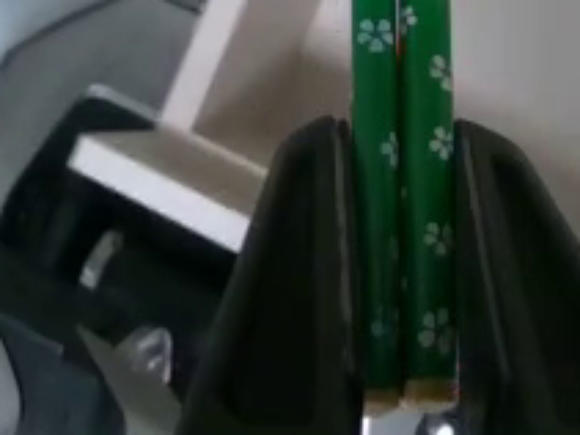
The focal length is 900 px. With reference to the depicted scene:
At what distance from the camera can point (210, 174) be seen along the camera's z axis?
1.499 feet

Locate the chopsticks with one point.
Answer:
(394, 94)

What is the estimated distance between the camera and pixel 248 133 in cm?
54.9

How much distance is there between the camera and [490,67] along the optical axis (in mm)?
563

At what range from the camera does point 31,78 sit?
2.718 ft
